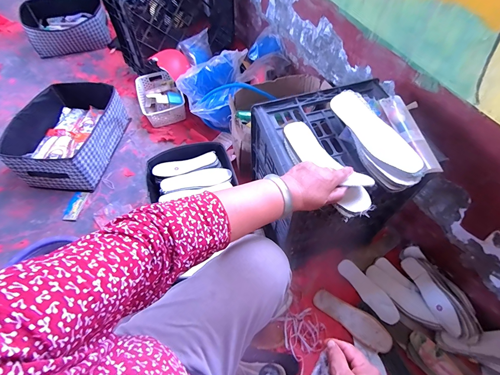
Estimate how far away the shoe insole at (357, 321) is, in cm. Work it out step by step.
Edges: (319, 291), (391, 349)
Physical size ≈ 27.0 cm
Size in the image = √((391 − 319)² + (349 − 291)²) = 92 px
Focal length ≈ 270 px
Distance = focal length × physical size / size in the image = 270 × 27.0 / 92 = 79.2 cm
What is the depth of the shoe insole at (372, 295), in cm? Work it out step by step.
Edges: (341, 261), (397, 321)
Physical size ≈ 25.1 cm
Size in the image = √((397 − 341)² + (321 − 261)²) = 82 px
Distance = focal length × physical size / size in the image = 270 × 25.1 / 82 = 82.6 cm
